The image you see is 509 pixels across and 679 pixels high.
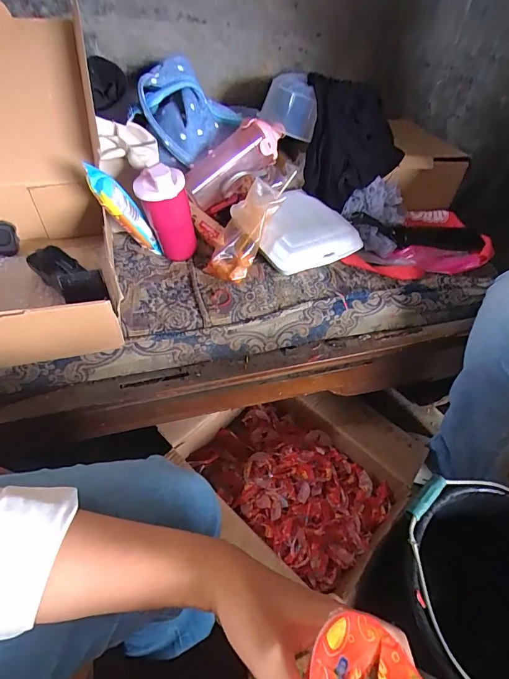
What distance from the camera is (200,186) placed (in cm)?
68.9

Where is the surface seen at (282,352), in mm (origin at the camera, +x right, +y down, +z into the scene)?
(44, 20, 603)

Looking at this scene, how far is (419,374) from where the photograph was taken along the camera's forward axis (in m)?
0.734

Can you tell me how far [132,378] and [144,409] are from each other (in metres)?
0.049

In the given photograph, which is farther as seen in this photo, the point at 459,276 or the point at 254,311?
the point at 459,276

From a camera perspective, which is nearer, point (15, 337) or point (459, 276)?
point (15, 337)

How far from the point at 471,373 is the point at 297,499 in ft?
1.130

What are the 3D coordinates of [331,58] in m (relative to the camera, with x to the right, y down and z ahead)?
(0.167, -0.610, 0.832)

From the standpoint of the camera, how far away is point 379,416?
30.04 inches

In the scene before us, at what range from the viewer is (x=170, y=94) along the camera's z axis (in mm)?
707

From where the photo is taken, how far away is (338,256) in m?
0.646

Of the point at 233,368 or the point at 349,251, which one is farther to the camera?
the point at 349,251

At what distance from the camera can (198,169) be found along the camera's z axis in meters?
0.717

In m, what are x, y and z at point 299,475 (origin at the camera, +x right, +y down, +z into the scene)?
(0.077, 0.234, 0.661)

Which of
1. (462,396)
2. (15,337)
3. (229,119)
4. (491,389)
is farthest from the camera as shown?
(229,119)

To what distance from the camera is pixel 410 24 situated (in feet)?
2.556

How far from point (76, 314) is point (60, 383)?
134 mm

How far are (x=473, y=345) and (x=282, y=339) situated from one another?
0.283 meters

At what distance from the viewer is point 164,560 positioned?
246mm

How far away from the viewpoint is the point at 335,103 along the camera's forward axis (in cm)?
65.8

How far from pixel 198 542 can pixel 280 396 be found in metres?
0.386

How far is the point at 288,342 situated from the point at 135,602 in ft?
1.363

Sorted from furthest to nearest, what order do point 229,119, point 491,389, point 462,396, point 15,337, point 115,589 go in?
1. point 229,119
2. point 462,396
3. point 491,389
4. point 15,337
5. point 115,589
